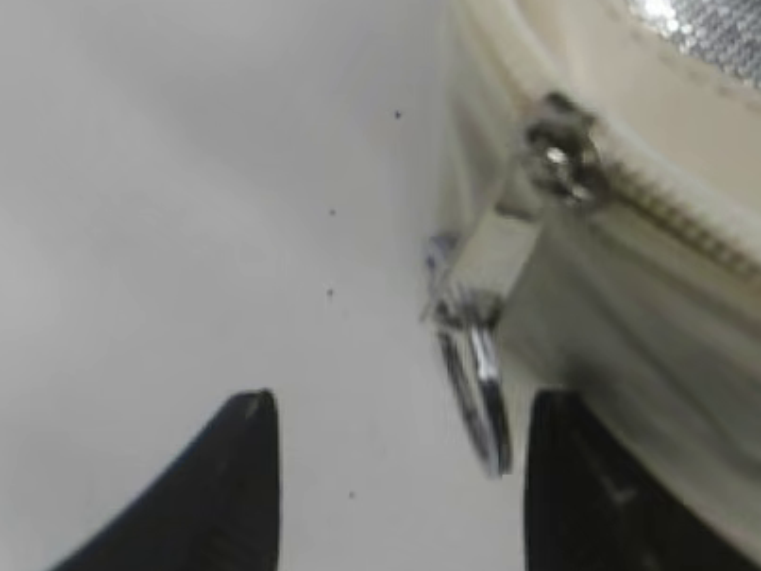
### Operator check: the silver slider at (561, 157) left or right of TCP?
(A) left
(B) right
B

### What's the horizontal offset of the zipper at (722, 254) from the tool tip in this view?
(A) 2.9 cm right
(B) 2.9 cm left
A

